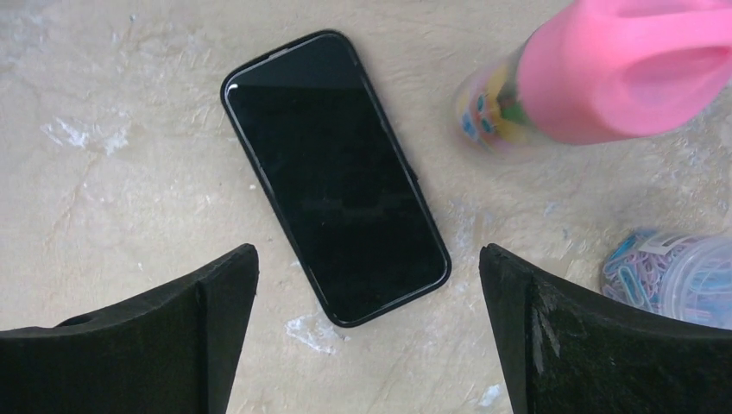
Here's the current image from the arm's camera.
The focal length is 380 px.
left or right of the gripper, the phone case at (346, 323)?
Left

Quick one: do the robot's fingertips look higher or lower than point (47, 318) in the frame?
Higher

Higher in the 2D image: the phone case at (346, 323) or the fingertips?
The fingertips

